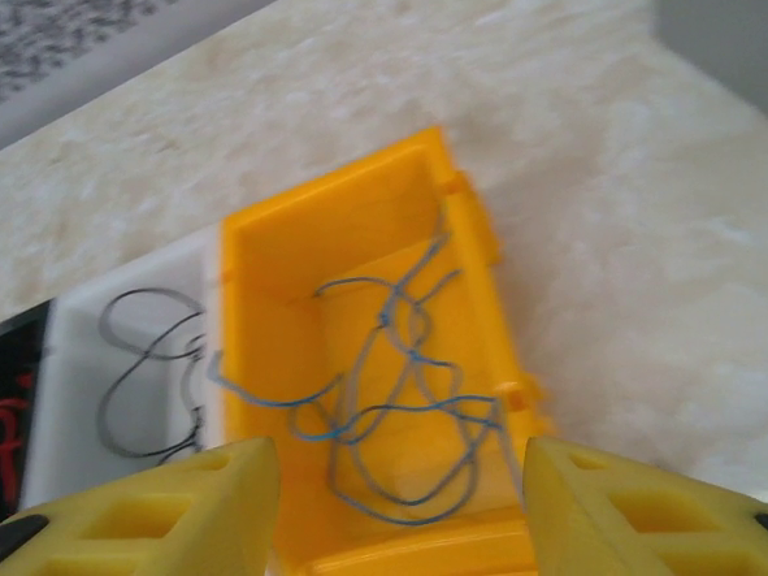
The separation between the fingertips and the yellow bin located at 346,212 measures 17.5 cm.
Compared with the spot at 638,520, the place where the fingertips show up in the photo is higher.
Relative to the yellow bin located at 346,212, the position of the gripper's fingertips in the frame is lower.
